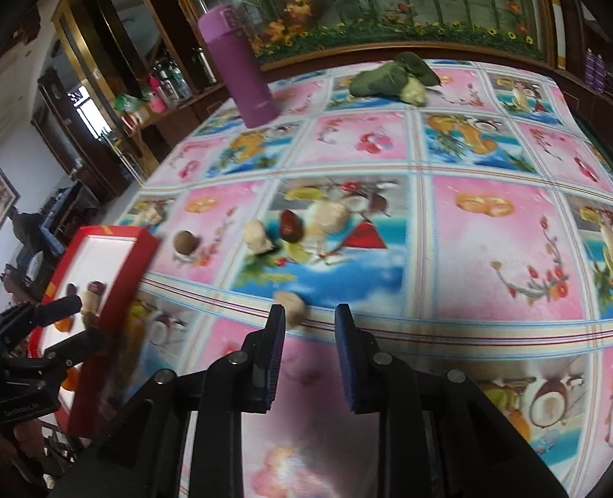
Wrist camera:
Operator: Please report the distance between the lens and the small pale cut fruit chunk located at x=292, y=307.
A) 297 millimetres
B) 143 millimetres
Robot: B) 143 millimetres
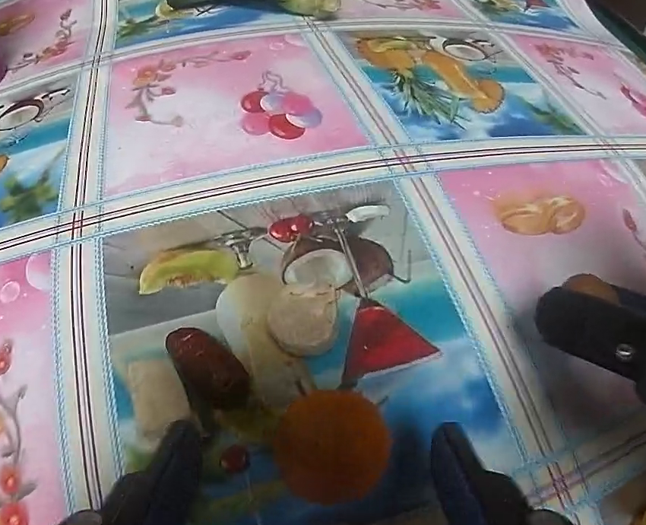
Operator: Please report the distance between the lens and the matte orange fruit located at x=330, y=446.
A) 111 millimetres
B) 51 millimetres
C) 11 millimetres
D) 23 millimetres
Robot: A) 111 millimetres
